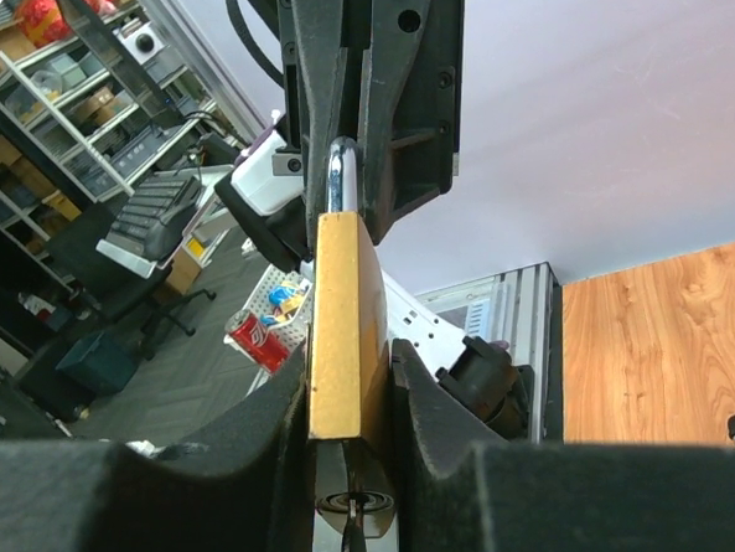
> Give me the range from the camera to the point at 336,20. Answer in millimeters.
around 179 millimeters
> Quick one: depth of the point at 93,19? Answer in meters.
around 0.656 meters
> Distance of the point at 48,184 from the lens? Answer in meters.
around 4.318 meters
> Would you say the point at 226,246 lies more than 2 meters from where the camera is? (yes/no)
yes
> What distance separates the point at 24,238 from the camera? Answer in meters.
around 4.411 meters
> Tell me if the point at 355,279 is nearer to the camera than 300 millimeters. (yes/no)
yes
